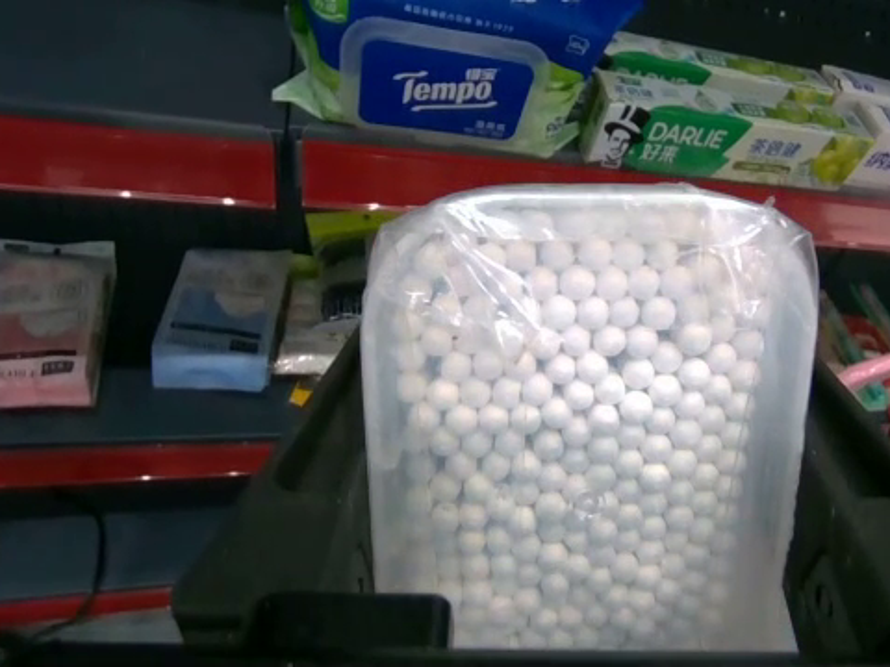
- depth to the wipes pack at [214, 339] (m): 0.697
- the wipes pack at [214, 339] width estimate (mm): 119
